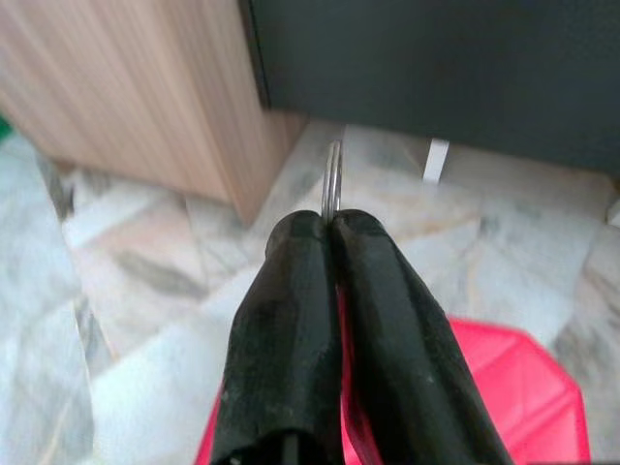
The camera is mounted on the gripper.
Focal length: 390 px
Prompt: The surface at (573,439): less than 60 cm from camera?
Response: Yes.

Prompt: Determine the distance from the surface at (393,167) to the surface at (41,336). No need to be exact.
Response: 0.87 m.

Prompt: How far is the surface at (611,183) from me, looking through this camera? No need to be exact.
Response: 0.90 m.

